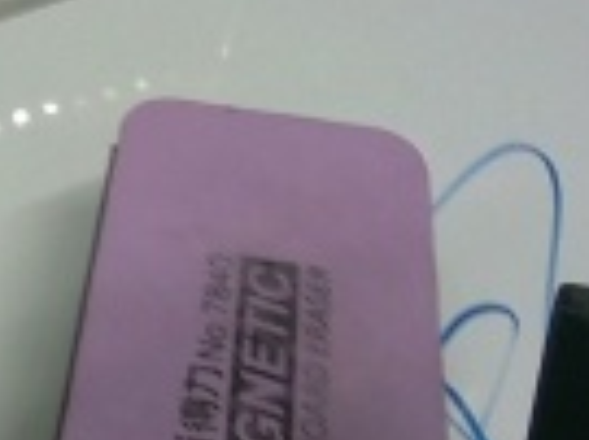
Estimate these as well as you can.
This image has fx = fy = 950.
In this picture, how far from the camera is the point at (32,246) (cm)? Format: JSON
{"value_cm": 16.8}
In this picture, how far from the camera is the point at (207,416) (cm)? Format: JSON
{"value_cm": 12.1}
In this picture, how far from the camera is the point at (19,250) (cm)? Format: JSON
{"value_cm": 16.7}
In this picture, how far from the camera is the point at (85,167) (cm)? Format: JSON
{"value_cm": 18.3}
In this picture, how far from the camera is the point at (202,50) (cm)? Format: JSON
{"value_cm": 21.3}
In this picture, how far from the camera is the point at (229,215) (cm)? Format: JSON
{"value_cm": 14.4}
